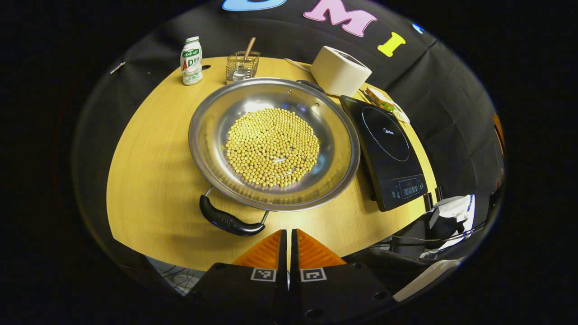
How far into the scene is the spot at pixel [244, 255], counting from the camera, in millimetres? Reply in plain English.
The depth of the spot at pixel [244, 255] is 87 millimetres.
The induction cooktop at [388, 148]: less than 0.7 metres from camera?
yes
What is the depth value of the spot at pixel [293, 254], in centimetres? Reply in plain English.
The z-distance from the camera to the spot at pixel [293, 254] is 9.2 centimetres.
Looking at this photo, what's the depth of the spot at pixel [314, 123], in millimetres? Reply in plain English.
Measured from the camera, the spot at pixel [314, 123] is 290 millimetres away.
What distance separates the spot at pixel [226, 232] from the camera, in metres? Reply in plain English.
From the viewpoint of this photo, the spot at pixel [226, 232] is 0.186 metres away.
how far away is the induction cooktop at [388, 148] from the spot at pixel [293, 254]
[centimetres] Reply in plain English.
The segment joining the spot at pixel [293, 254] and the induction cooktop at [388, 148] has a length of 33.4 centimetres.
